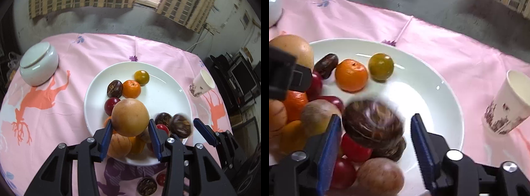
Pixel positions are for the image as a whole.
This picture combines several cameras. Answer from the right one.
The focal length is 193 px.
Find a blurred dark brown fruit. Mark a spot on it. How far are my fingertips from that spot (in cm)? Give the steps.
Where the fingertips would meet: at (378, 123), depth ≈ 12.9 cm
Blurred dark brown fruit: at (373, 120), depth ≈ 10.6 cm
Forward = object depth − fingertip depth = 10.6 − 12.9 = -2.3 cm
Right of the fingertips ≈ -0.3 cm
Down from the fingertips ≈ -0.8 cm
Distance = √(forward² + right² + down²) = √((-2.3)² + (-0.3)² + (-0.8)²) = 2.5 cm
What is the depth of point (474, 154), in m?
0.211
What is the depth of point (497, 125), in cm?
22.6
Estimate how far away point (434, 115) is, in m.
0.244
